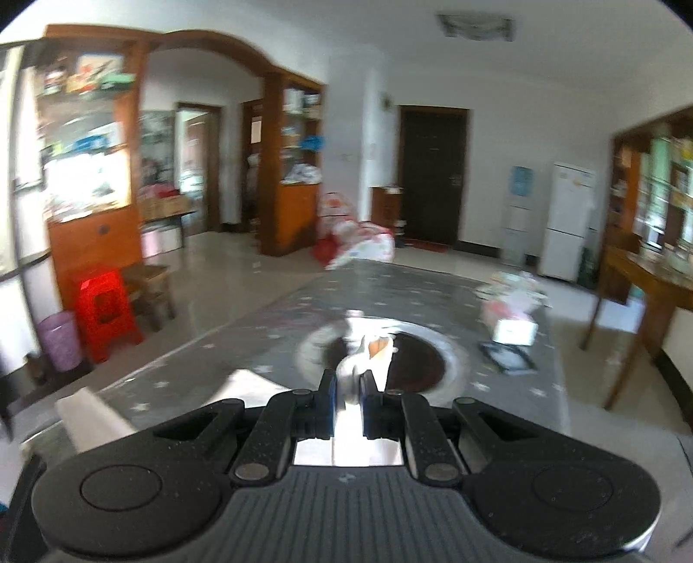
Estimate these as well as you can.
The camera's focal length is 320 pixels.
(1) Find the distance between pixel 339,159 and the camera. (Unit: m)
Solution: The depth is 3.728 metres.
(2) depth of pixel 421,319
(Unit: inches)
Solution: I'd estimate 29.6 inches.
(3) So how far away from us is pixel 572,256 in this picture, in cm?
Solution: 320.6 centimetres or so.
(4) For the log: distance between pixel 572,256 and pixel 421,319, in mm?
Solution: My estimate is 3620 millimetres.
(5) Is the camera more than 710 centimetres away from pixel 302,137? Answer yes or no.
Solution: No
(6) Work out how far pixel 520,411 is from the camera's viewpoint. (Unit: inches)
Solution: About 17.3 inches.
